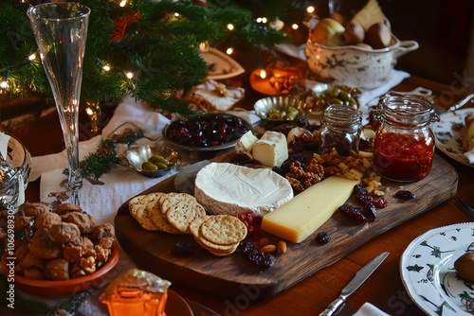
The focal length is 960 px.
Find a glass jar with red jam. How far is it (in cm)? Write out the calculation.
Position in the image: (404, 138)
Edge pixels: (402, 181), (406, 95)
Size in pixels = sqrt((406 - 402)^2 + (181 - 95)^2) = 86 px
Physical size ≈ 13.4 cm
Depth = focal length * physical size / size in pixels = 960 * 13.4 / 86 = 149.6 cm
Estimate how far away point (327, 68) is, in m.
1.85
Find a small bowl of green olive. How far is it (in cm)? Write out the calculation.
Position in the image: (280, 108)
Edge pixels: (253, 108), (305, 107)
Size in pixels = sqrt((305 - 253)^2 + (108 - 107)^2) = 52 px
Physical size ≈ 9.5 cm
Depth = focal length * physical size / size in pixels = 960 * 9.5 / 52 = 175.4 cm
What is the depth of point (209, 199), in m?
1.39
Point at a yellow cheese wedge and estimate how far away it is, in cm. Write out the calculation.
Position in the image: (308, 209)
Edge pixels: (270, 233), (357, 181)
Size in pixels = sqrt((357 - 270)^2 + (233 - 181)^2) = 101 px
Physical size ≈ 14.7 cm
Depth = focal length * physical size / size in pixels = 960 * 14.7 / 101 = 139.7 cm
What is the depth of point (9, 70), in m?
1.45
